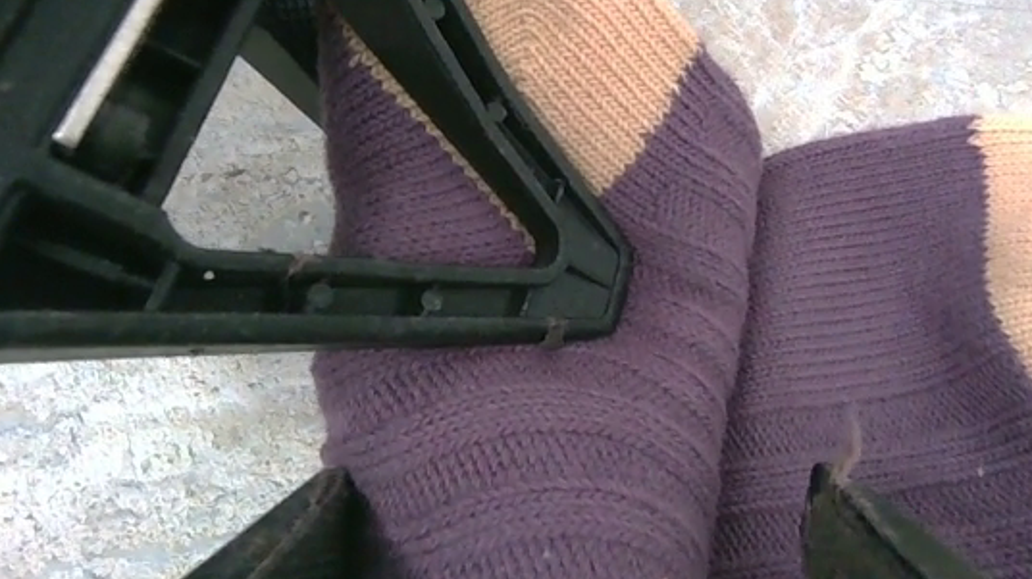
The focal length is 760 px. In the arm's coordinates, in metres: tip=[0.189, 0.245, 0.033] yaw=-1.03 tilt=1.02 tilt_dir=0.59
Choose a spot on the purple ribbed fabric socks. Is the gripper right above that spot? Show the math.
Purple ribbed fabric socks: pixel (540, 406)
Spot straight below the gripper: (581, 508)
Gap right in the image ~ -0.004 m
Gap up in the image ~ 0.009 m
Image right, in the arm's axes = (cos(yaw), sin(yaw)) = (cos(-1.03), sin(-1.03)) = (0.515, -0.857)
Image up, in the arm's axes = (-sin(yaw), cos(yaw)) = (0.857, 0.515)
Move = gap right * image right + gap up * image up = -0.004 * (0.515, -0.857) + 0.009 * (0.857, 0.515) = (0.006, 0.008) m
New position = tip + move = (0.189, 0.245) + (0.006, 0.008) = (0.195, 0.253) m
Distance to move = sqrt(0.006**2 + 0.008**2) = 0.010 m
Lined up (within 0.02 m)? 0.010 < 0.02, so yes
